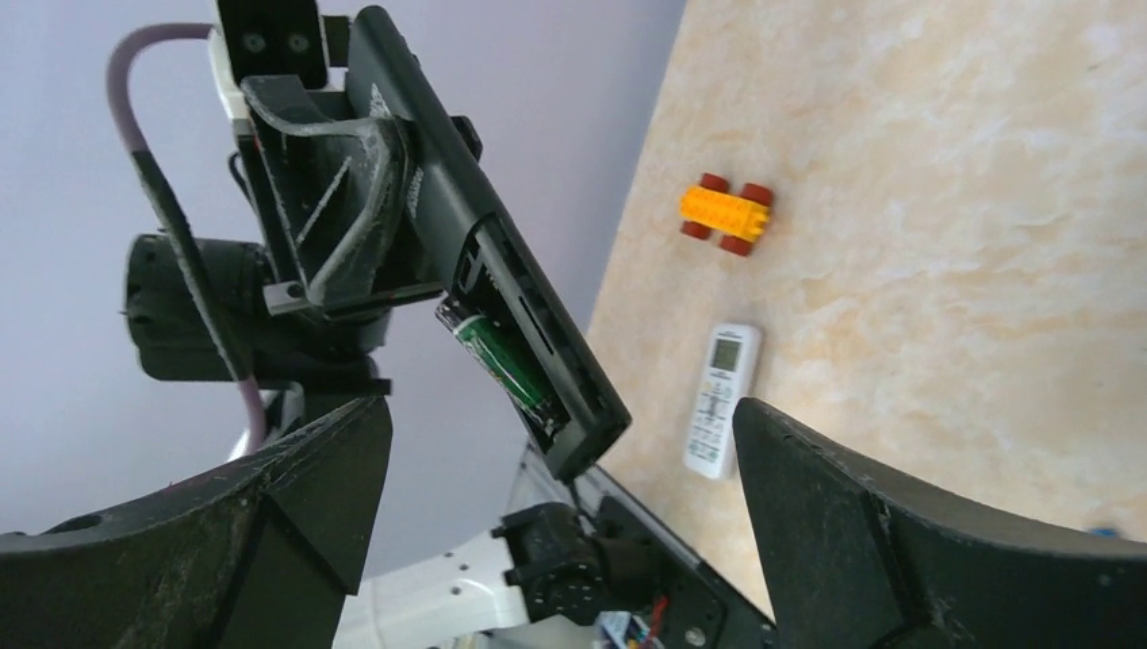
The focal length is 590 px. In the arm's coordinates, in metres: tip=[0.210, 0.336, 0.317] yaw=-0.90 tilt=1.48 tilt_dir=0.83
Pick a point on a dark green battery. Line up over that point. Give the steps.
Dark green battery: at (507, 368)
Going straight down, the gripper lands at: (1089, 525)
Gap right in the picture ≈ 0.021 m (as if seen from straight overhead; perspective puts the point's pixel left of the landing spot)
Gap up in the picture ≈ -0.004 m
Picture right, in the arm's axes = (cos(yaw), sin(yaw)) = (cos(-0.90), sin(-0.90)) = (0.622, -0.783)
Picture up, in the arm's axes = (-sin(yaw), cos(yaw)) = (0.783, 0.622)
Move = gap right × picture right + gap up × picture up = 0.021 × (0.622, -0.783) + (-0.004) × (0.783, 0.622) = (0.010, -0.019) m
Target = tip + move = (0.210, 0.336) + (0.010, -0.019) = (0.220, 0.317) m
Length of the move = √(0.010² + (-0.019)²) = 0.021 m
Lined up to begin with (within 0.02 m)? 0.021 ≥ 0.02, so no
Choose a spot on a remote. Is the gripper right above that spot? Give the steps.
Remote: at (731, 358)
Going straight down, the gripper lands at: (1089, 525)
Gap right in the picture ≈ -0.187 m
Gap up in the picture ≈ 0.164 m
Picture right, in the arm's axes = (cos(yaw), sin(yaw)) = (cos(-0.90), sin(-0.90)) = (0.622, -0.783)
Picture up, in the arm's axes = (-sin(yaw), cos(yaw)) = (0.783, 0.622)
Move = gap right × picture right + gap up × picture up = -0.187 × (0.622, -0.783) + 0.164 × (0.783, 0.622) = (0.012, 0.248) m
Target = tip + move = (0.210, 0.336) + (0.012, 0.248) = (0.222, 0.584) m
Length of the move = √(0.012² + 0.248²) = 0.248 m
Lined up (within 0.02 m)? 0.248 ≥ 0.02, so no
